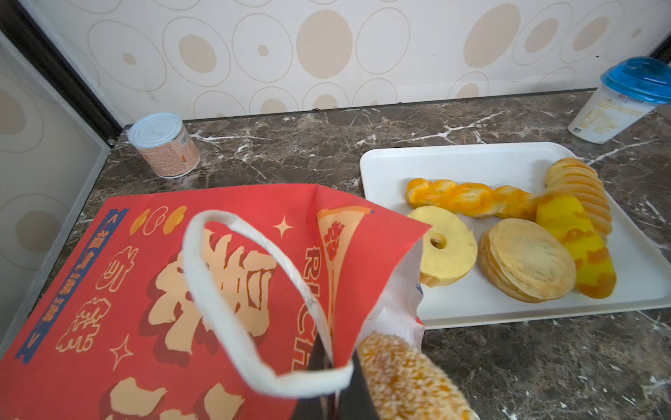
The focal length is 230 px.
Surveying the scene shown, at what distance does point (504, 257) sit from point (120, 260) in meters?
0.364

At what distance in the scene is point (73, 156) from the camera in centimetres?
41.1

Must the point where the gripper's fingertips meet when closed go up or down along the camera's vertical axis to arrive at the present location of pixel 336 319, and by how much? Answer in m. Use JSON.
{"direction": "up", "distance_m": 0.019}

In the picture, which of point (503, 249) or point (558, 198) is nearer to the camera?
point (503, 249)

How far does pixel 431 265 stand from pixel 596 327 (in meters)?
0.215

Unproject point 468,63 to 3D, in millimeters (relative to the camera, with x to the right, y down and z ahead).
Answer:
(291, -291, 501)

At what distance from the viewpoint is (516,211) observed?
33.2cm

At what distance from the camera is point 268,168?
39.9 cm

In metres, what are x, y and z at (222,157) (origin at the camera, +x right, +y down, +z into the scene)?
(-0.194, -0.086, 0.412)

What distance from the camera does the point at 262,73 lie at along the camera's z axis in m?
0.451

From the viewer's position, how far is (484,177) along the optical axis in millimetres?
393

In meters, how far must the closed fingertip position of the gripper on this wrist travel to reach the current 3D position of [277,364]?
0.033

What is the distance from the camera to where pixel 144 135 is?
0.347 m

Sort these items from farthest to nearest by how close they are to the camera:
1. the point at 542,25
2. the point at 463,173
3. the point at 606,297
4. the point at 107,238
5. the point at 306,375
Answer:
the point at 542,25 → the point at 463,173 → the point at 606,297 → the point at 107,238 → the point at 306,375

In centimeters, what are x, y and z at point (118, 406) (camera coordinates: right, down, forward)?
(-11.4, 9.7, 12.4)

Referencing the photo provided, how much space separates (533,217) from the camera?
328 millimetres

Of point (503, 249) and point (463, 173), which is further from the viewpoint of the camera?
point (463, 173)

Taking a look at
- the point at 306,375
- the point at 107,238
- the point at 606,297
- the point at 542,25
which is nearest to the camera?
the point at 306,375

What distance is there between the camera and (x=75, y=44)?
0.372 m

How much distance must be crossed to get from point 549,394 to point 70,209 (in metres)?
0.708

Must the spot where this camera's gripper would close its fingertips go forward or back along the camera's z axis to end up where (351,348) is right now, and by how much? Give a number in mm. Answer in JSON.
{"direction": "back", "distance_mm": 21}

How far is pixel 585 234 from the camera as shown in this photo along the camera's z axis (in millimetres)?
279

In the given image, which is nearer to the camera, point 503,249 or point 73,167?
point 503,249

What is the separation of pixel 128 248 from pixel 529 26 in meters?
0.714

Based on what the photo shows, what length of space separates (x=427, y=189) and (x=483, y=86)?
379 mm

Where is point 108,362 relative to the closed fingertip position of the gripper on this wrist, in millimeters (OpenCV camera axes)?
(-126, 30, 38)

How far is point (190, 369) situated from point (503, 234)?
324mm
